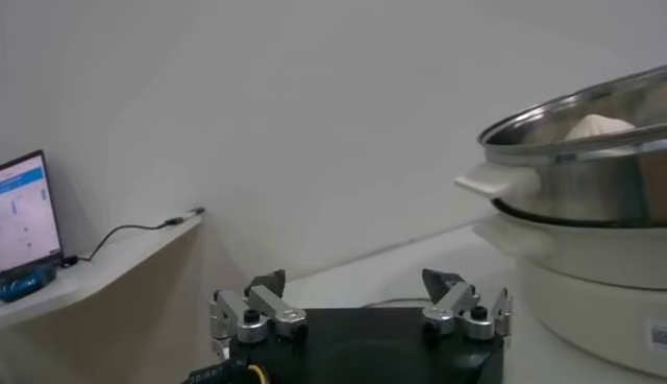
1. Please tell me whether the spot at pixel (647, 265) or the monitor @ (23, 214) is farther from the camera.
The monitor @ (23, 214) sits farther back.
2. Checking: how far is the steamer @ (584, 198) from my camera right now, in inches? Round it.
I'd estimate 10 in.
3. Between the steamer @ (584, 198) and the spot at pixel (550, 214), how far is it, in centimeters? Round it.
Estimated: 3 cm.
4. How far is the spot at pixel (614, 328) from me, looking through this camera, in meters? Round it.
The depth is 0.29 m.
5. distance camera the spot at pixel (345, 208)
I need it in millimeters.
It's 725 mm away.
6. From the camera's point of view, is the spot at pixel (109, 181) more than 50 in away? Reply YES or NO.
NO
